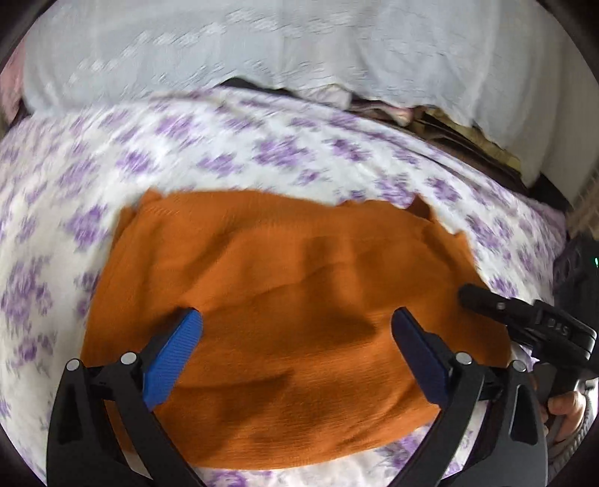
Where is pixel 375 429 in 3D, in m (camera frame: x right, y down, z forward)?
(0.041, 0.095, 0.086)

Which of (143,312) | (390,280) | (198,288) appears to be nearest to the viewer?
(143,312)

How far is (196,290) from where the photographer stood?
0.384ft

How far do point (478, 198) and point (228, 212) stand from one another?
0.378 meters

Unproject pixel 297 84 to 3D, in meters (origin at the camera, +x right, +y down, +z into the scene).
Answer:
(0.001, -0.341, 0.399)

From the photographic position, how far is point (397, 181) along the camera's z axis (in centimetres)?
27.5

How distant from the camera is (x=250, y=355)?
10.5 centimetres

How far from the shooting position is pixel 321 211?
185mm

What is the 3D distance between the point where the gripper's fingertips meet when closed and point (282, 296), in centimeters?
1.0

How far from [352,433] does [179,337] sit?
9.5 cm

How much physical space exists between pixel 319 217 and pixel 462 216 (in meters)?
0.233

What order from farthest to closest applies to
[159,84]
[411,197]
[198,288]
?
[159,84]
[411,197]
[198,288]

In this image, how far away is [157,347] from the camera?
73 millimetres

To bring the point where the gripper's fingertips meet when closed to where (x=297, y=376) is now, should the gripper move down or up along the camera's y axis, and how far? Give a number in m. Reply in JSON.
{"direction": "down", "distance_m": 0.031}

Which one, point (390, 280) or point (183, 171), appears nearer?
point (390, 280)

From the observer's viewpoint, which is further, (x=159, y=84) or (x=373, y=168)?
(x=159, y=84)

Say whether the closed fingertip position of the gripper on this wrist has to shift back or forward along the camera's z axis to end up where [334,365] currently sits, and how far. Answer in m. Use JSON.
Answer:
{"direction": "back", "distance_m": 0.022}

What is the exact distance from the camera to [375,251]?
0.167m

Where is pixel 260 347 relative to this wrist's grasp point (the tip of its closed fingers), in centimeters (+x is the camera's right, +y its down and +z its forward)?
(-1.8, 1.6, -2.3)

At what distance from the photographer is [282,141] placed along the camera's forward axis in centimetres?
27.8

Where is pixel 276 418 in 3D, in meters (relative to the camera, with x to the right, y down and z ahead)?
(-0.010, 0.083, 0.088)

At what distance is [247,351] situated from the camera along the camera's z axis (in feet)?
0.345

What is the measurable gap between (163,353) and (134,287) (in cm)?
5.8

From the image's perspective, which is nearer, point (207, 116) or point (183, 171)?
point (183, 171)

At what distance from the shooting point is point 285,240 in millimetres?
161

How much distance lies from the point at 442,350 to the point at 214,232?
149 millimetres

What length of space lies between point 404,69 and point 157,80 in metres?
0.550
